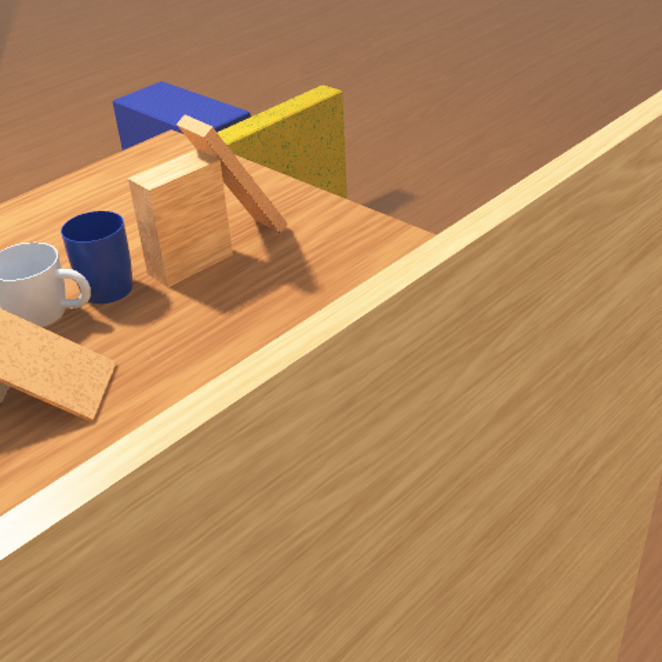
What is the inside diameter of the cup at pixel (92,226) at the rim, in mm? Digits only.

65

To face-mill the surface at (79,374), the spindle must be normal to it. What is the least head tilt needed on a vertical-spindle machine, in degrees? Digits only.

33

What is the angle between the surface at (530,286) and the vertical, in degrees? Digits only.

0

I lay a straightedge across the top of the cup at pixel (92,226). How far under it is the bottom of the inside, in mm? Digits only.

77

